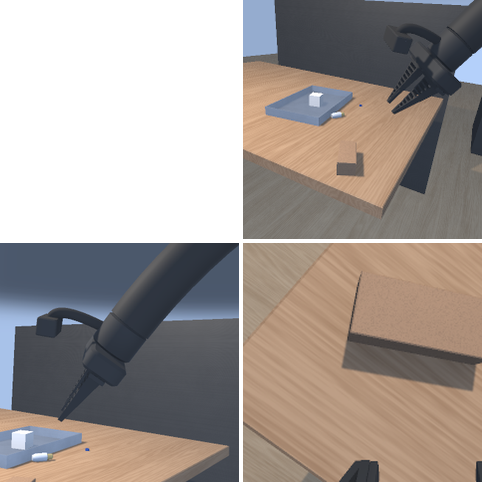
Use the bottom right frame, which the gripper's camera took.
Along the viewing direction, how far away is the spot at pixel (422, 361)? Approximately 26.2 centimeters.
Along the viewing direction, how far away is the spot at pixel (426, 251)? Approximately 27.1 centimeters.
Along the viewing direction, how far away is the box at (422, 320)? Approximately 23.2 centimeters.
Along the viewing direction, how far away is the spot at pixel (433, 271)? Approximately 27.0 centimeters.
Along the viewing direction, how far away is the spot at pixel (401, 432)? Approximately 25.6 centimeters.
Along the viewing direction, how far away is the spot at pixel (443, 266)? Approximately 27.1 centimeters.
